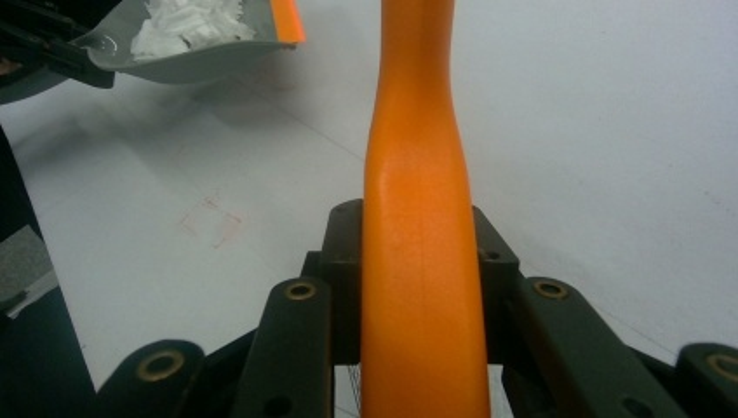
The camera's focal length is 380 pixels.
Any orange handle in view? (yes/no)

yes

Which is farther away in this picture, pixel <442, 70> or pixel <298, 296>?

pixel <442, 70>

